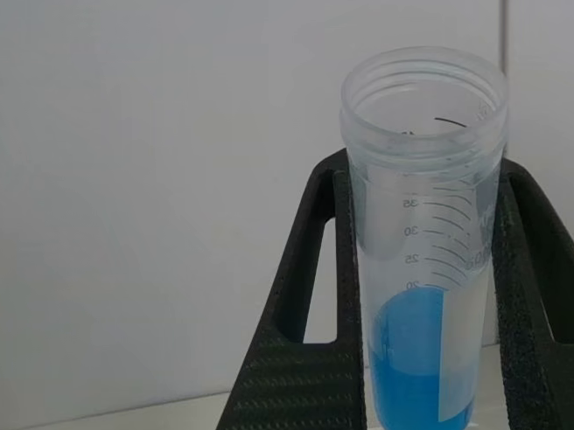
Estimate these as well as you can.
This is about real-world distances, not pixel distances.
The straight-line distance between point column 311, row 8 and point column 36, row 395 is 36.8 centimeters.
Measured from the camera, point column 131, row 183 is 33.9 centimeters away.
Straight-line distance, point column 192, row 222 to point column 219, row 309: 8.0 centimeters.
Point column 219, row 309 is at a depth of 40.5 centimeters.
Point column 93, row 97 appears at a camera distance of 30.5 centimeters.
Comparing point column 216, row 11 with point column 36, row 395, the object at greater depth is point column 36, row 395.
The distance from point column 216, row 11 to point column 93, row 97 is 8.1 centimeters.
The depth of point column 311, row 8 is 27.2 centimeters.
